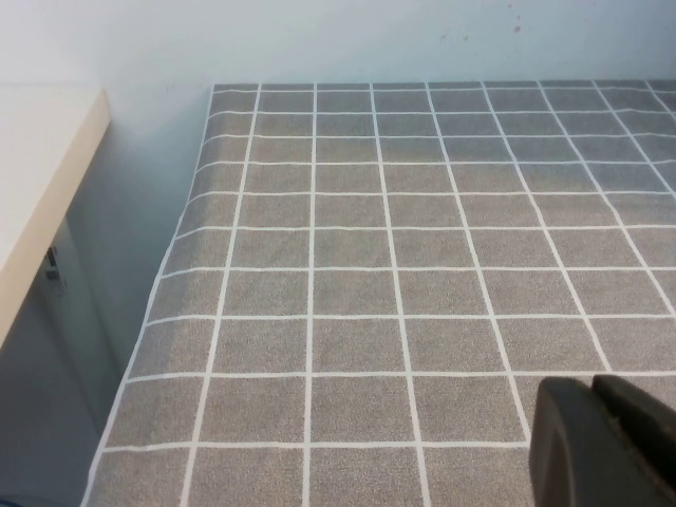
Question: Is the point at <606, 76> at less than 0.2 m from the camera? Return a boolean.
Answer: False

Question: Which is closest to the camera between the point at <247, 387> and the point at <631, 217>?
Answer: The point at <247, 387>

Question: Tell me how far into the scene the beige desk at pixel <42, 180> sits, measured from the camera. No need to be exact.
Answer: 0.44 m

Question: Based on this photo, what's the distance between the point at <492, 82> and the beige desk at pixel <42, 180>? No need to be exact.
Answer: 0.38 m

Question: please estimate depth for the point at <492, 82>
No need to be exact.
Answer: 0.57 m

Question: Need the closer of the point at <408, 183> and the point at <376, 456> to the camera.
Answer: The point at <376, 456>

